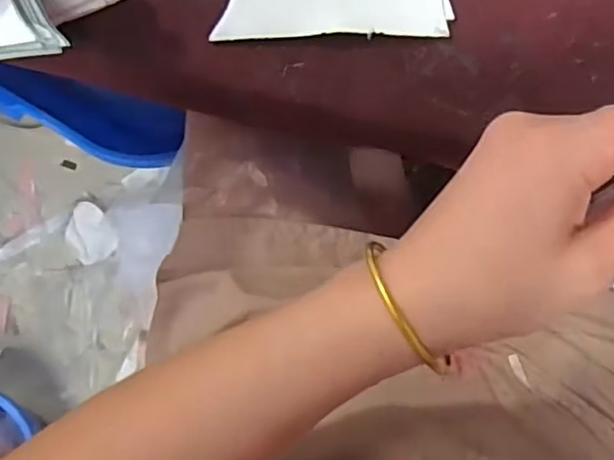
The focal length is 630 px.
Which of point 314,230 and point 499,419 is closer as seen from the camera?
point 499,419

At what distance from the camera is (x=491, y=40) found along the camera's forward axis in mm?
325

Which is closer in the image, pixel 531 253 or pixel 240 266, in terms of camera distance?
pixel 531 253

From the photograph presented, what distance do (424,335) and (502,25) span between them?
7.50 inches

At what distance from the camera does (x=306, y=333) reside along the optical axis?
22.9 cm

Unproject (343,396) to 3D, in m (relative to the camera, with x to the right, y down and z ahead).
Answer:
(0.014, 0.061, 0.236)

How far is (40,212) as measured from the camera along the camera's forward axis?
1077mm

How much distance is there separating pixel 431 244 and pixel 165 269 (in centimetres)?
28.7

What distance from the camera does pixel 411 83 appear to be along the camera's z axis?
33.4 cm

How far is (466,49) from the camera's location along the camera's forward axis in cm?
32.7

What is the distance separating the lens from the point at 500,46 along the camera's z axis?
1.067 feet

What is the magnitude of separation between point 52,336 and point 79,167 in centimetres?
28.2

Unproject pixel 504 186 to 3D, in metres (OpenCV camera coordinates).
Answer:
(0.065, -0.015, 0.204)

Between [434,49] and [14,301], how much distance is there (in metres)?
0.962

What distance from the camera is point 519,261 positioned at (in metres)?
0.200

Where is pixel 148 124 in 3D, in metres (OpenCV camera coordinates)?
(-0.196, -0.133, 0.791)

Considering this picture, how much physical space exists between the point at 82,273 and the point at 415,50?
863 millimetres

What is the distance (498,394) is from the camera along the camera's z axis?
38.0 cm

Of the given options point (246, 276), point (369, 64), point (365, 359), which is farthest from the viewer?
point (246, 276)

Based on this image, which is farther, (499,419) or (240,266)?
(240,266)

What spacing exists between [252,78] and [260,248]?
12.5cm

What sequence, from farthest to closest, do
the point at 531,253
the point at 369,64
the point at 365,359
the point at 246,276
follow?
1. the point at 246,276
2. the point at 369,64
3. the point at 365,359
4. the point at 531,253

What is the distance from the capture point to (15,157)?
107.4 cm
